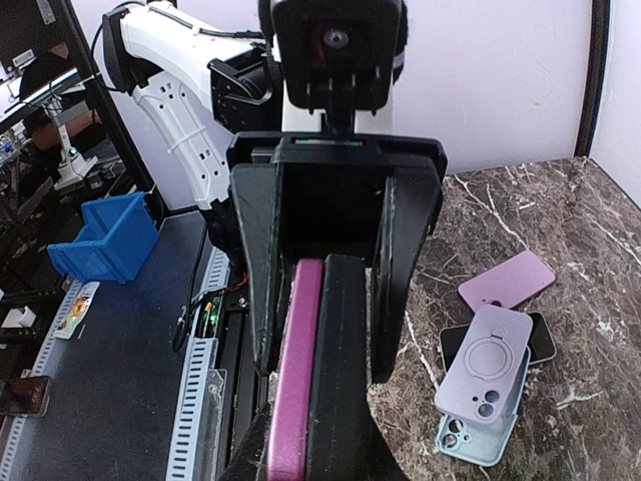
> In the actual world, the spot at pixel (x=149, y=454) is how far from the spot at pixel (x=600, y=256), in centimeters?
approx 71.7 centimeters
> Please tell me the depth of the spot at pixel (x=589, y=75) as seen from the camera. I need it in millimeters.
512 millimeters from the camera.
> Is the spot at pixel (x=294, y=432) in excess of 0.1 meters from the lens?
No
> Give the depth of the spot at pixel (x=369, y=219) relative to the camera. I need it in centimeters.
It's 16.1 centimeters away.
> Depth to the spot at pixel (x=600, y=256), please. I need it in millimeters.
The camera is 412 millimeters from the spot at pixel (x=600, y=256).
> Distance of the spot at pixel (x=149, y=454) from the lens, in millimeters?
I'd estimate 352 millimeters.
